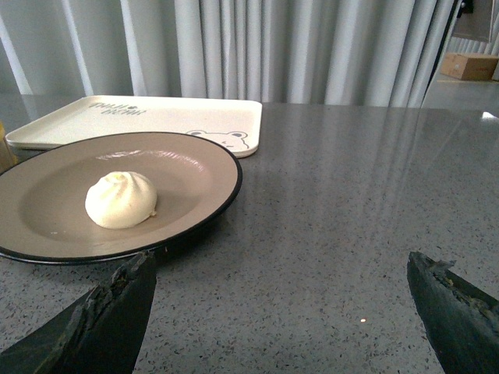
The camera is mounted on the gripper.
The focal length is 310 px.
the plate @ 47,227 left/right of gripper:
left
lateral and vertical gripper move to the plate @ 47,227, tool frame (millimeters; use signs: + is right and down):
(-175, 84)
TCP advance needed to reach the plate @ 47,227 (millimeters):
129
